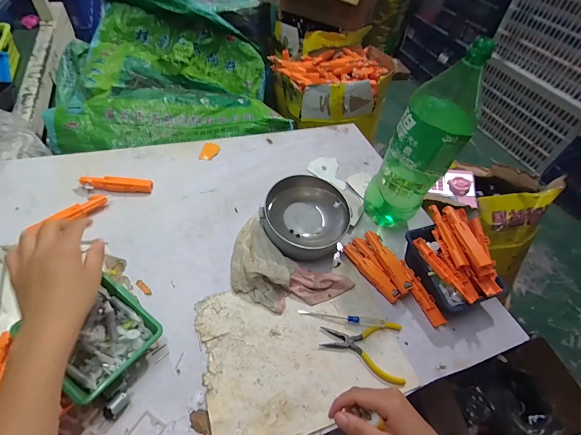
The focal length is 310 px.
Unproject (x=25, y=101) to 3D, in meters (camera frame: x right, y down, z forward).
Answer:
(-0.627, -0.275, 0.729)

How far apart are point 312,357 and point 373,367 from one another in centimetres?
8.6

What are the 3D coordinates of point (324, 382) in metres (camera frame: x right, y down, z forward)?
(0.045, 0.220, 0.414)

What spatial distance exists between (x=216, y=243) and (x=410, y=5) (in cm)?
214.6

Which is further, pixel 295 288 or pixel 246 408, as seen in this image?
pixel 295 288

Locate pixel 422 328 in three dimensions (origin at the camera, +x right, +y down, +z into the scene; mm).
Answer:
(202, 170, 480)

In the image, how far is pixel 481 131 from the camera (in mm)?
1817

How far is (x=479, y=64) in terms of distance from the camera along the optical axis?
15.74 inches

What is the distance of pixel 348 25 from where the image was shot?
98.8 centimetres

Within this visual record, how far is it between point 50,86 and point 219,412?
92.4 cm

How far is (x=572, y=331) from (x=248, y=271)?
136.0 cm

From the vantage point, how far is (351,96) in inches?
34.33

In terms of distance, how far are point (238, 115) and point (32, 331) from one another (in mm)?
622

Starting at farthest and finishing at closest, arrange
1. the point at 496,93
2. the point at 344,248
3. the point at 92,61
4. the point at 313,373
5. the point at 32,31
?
the point at 496,93
the point at 32,31
the point at 92,61
the point at 344,248
the point at 313,373

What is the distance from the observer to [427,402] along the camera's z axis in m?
0.739

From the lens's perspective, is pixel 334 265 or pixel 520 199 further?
pixel 520 199

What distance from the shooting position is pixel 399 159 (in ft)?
1.620

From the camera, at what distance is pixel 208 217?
0.561 m

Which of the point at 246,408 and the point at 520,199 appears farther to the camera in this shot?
the point at 520,199

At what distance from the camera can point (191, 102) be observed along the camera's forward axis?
2.516ft

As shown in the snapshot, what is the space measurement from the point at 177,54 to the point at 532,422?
1.365m

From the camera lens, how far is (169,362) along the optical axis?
0.404m

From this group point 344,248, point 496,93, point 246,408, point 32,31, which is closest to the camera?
point 246,408
